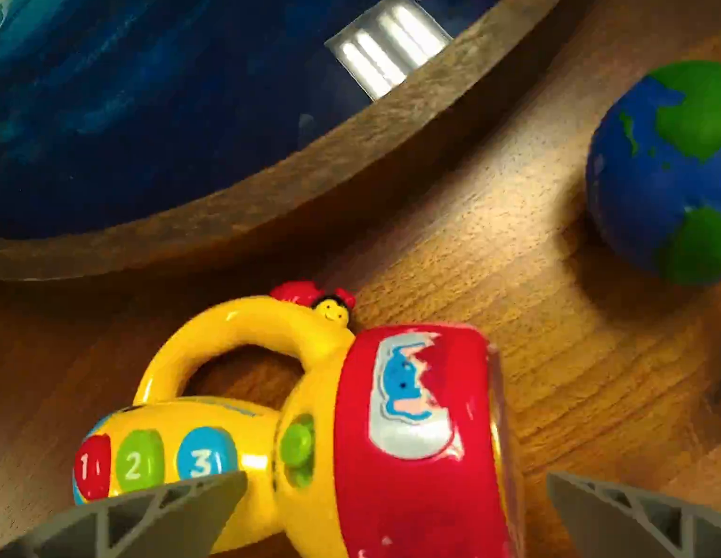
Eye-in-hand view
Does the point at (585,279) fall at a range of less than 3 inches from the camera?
no
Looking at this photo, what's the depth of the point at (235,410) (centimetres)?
That's 13.6 centimetres.
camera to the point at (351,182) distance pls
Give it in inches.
It's roughly 5.5 inches from the lens.
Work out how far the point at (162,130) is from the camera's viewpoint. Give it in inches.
Depth: 7.4 inches.
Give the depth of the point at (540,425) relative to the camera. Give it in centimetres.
Estimated at 15.5 centimetres.
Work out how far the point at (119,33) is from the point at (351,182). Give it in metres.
Around 0.146 metres, point to point.
